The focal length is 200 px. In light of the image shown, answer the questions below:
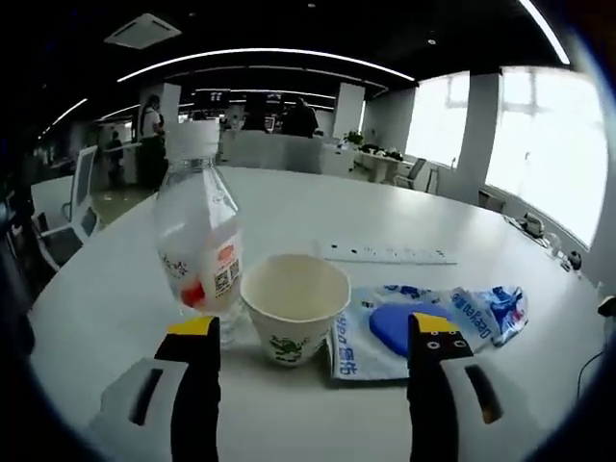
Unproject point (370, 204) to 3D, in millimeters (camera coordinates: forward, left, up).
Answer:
(575, -163, 71)

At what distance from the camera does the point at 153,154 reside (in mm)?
2299

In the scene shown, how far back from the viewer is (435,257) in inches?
13.59

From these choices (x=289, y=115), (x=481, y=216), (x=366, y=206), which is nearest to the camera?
(x=366, y=206)

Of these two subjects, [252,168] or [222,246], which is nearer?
[222,246]

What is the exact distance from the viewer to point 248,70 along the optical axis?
3.976 meters

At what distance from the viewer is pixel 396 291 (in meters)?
0.234

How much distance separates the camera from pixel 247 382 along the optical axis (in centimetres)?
12.4

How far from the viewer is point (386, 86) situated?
4287 mm

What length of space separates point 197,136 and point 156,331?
0.186 meters

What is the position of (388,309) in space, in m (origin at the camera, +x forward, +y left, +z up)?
(0.202, -0.082, -0.089)

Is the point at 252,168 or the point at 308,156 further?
the point at 308,156

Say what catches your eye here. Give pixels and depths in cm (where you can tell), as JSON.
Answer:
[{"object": "white power strip", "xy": [385, 253], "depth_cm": 33.7}, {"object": "white table", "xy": [318, 207], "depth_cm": 48.7}, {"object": "clear plastic bottle", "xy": [197, 241]}, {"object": "blue-and-white packet", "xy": [466, 310], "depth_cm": 19.4}, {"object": "paper cup", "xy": [294, 303], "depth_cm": 15.8}]

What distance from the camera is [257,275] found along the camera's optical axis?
139 millimetres

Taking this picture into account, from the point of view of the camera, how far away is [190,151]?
3.29 inches

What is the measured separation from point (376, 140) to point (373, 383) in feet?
19.772

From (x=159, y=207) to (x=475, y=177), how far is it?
3120mm

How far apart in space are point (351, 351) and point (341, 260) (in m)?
0.164
